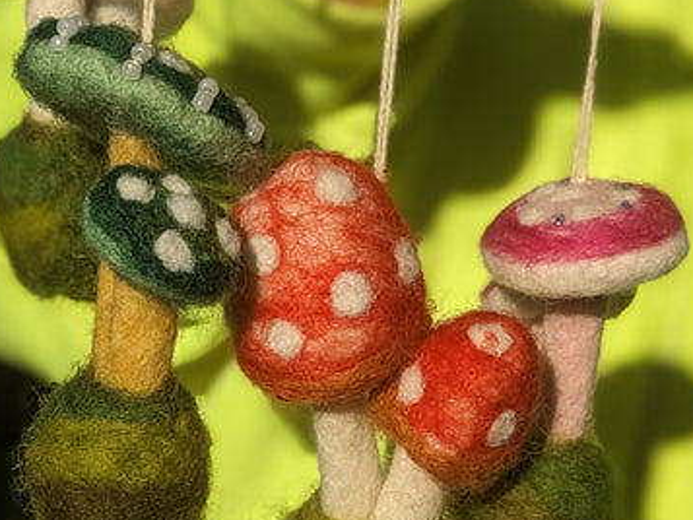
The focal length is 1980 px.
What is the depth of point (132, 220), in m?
0.34
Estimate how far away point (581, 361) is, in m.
0.38
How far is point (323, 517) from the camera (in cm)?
38.3
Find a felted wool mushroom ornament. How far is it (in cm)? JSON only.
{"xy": [144, 280], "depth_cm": 33.7}
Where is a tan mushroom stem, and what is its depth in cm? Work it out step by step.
Location: (131, 311)
Edge pixels: (127, 134), (136, 396)
Size in pixels = √((136 − 127)² + (396 − 134)²) = 262 px
Physical size ≈ 4.7 cm
Depth = focal length × physical size ÷ size in pixels = 1980 × 4.7 ÷ 262 = 35.5 cm
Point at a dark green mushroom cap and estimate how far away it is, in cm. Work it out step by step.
Location: (146, 103)
Edge pixels: (26, 41), (266, 165)
Size in pixels = √((266 − 26)² + (165 − 41)²) = 270 px
Physical size ≈ 4.7 cm
Depth = focal length × physical size ÷ size in pixels = 1980 × 4.7 ÷ 270 = 34.5 cm
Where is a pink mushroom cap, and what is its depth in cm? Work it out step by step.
Location: (585, 239)
Edge pixels: (482, 251), (684, 227)
Size in pixels = √((684 − 482)² + (251 − 227)²) = 203 px
Physical size ≈ 3.6 cm
Depth = focal length × physical size ÷ size in pixels = 1980 × 3.6 ÷ 203 = 35.1 cm
